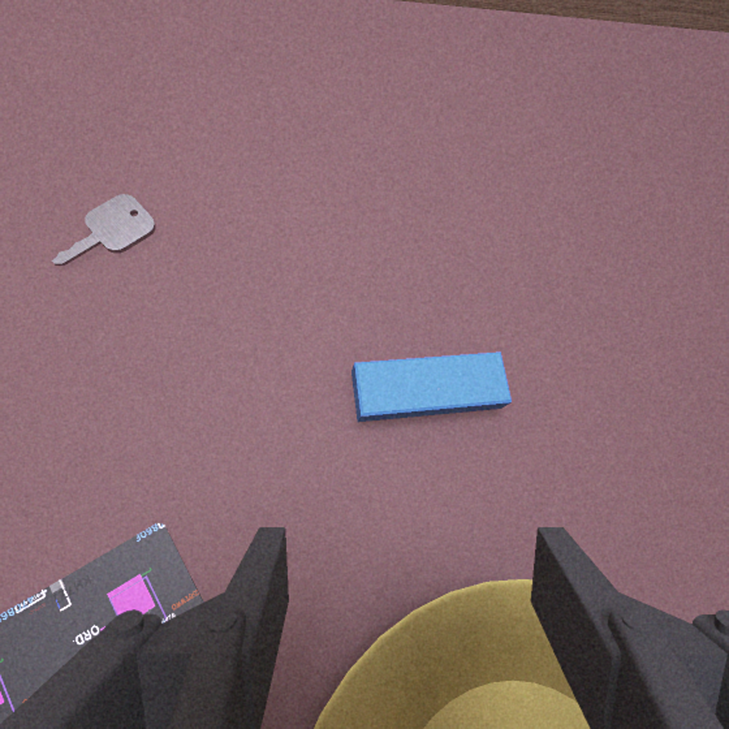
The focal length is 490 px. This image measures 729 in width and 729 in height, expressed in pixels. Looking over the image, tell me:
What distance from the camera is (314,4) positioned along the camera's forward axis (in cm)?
32.3

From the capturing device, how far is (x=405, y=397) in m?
0.229

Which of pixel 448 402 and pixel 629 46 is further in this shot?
pixel 629 46

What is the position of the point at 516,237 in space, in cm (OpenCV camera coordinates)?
(8.8, -7.4, 28.6)

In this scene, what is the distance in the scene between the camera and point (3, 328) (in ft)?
0.746

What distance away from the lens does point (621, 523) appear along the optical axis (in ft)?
0.787

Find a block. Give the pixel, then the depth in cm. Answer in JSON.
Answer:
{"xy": [428, 385], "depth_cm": 23.2}

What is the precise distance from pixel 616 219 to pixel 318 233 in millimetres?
183

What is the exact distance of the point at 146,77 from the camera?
28.5cm

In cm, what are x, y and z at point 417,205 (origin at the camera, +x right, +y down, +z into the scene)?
(3.0, -9.2, 28.3)

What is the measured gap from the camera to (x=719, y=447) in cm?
26.1

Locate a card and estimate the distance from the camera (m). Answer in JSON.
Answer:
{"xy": [87, 609], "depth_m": 0.196}

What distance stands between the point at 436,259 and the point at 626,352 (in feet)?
0.382

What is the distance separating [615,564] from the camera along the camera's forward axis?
23.3 cm

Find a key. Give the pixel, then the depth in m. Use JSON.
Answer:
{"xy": [112, 228], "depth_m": 0.248}

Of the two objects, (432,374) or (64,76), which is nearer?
(432,374)

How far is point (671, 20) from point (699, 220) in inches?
80.88

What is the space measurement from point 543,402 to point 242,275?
168 mm

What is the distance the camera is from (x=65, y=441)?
21.6cm

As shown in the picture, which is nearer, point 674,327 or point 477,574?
point 477,574
